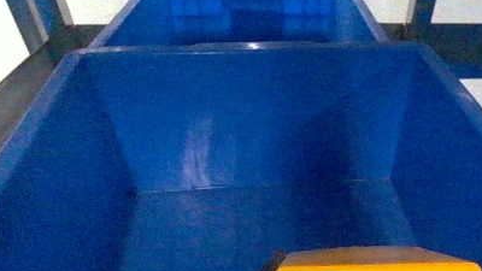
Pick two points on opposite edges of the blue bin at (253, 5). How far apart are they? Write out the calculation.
Physical size ≈ 33.0 cm
Edges: (124, 8), (364, 4)
Apparent size = √((364 - 124)² + (8 - 4)²) = 240 px
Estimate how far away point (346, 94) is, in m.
0.52
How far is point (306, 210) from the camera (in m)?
0.54
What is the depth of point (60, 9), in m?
0.85
